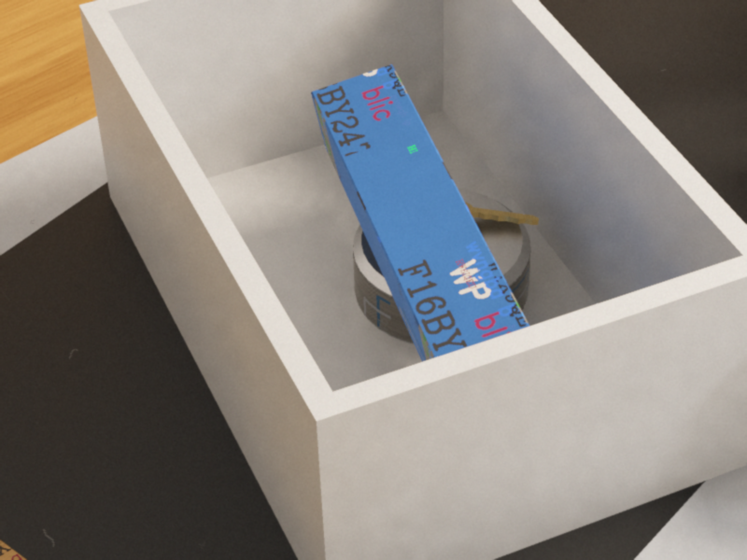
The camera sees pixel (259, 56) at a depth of 0.891 m.
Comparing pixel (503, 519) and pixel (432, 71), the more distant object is pixel (432, 71).
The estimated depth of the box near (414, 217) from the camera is 0.775 m.
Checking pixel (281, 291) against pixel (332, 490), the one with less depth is pixel (332, 490).
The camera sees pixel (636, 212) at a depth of 0.778 m.
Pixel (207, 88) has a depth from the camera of 0.891 m.
